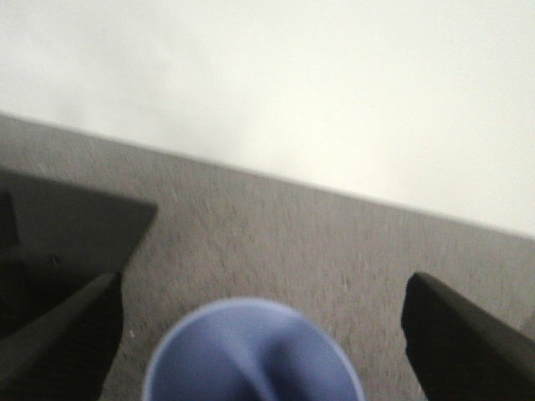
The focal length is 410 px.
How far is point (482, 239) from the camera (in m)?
0.457
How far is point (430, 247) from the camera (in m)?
0.427
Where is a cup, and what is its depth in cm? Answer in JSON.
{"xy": [252, 360], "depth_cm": 21.5}
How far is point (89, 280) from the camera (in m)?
0.310
